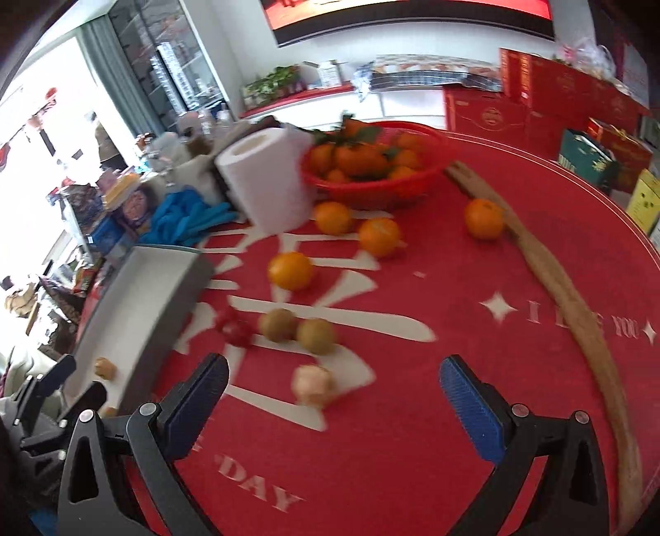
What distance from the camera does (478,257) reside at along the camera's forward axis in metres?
0.193

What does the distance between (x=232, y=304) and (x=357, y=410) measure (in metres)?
0.153

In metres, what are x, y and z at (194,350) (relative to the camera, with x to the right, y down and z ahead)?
(-0.133, 0.066, 0.213)

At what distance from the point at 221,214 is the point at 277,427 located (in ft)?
0.891

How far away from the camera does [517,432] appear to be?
50 millimetres

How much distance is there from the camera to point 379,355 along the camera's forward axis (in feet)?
0.556

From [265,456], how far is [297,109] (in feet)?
6.036

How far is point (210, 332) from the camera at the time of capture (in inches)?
8.68

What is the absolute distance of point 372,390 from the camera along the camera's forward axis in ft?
0.512

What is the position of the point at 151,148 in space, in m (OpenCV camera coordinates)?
(-0.257, -0.189, 0.255)

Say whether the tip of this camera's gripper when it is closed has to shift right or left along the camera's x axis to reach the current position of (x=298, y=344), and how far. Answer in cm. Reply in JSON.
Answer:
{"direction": "left", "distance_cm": 2.7}

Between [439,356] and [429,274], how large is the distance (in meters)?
0.069

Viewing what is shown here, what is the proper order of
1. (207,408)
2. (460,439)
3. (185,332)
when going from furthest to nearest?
(185,332) > (460,439) > (207,408)

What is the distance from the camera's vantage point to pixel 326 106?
136.3 centimetres

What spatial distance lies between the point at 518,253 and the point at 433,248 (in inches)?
3.25

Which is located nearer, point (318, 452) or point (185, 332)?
point (318, 452)

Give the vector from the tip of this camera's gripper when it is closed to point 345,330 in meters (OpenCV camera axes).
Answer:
(0.009, 0.000, 0.059)

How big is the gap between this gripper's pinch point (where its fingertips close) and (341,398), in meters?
0.051

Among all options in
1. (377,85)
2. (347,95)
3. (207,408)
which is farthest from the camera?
(347,95)

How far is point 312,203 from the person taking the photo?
0.275m

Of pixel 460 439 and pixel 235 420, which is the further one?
pixel 235 420

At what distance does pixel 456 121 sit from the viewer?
0.976m

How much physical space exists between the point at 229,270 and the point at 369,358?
182 millimetres

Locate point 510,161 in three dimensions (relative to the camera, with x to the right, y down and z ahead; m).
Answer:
(0.250, -0.169, 0.262)

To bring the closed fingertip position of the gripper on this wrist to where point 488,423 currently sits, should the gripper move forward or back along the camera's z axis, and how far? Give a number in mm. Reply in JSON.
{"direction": "back", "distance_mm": 68}

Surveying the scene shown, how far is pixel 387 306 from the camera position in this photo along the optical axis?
0.190 m

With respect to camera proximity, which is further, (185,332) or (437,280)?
(185,332)
